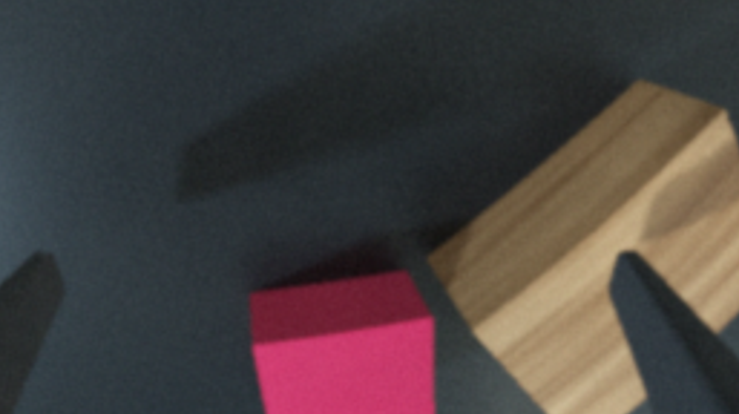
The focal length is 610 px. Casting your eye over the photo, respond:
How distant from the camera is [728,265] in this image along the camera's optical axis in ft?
0.39

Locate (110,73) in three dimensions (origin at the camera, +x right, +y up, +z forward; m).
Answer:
(-0.049, 0.024, 0.106)

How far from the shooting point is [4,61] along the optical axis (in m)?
0.10

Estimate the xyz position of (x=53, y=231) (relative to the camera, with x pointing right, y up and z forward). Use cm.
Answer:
(-6.5, -0.7, 11.5)

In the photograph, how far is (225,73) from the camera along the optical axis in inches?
4.34

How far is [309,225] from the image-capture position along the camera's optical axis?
12.6cm

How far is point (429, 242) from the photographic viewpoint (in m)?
0.13

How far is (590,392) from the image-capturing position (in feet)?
0.40

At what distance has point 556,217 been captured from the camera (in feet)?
0.38

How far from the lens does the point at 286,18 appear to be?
109 mm
